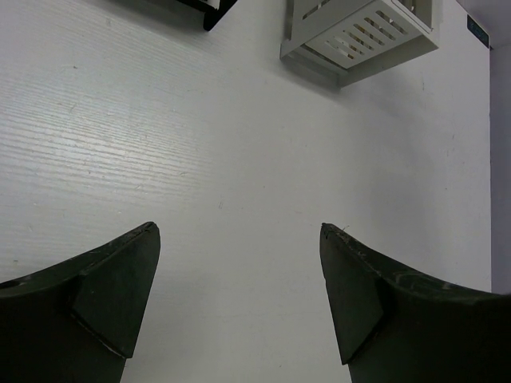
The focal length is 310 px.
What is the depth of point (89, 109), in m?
0.256
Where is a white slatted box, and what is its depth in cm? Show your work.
Pixel: (359, 39)
Endpoints: (283, 42), (437, 42)
Size in the image = 437 − 283 = 154 px
Real size ≈ 16.1 cm
Distance = focal length × real size / size in the image = 310 × 16.1 / 154 = 32.4 cm
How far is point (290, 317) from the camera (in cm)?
35.6
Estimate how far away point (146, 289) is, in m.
0.133
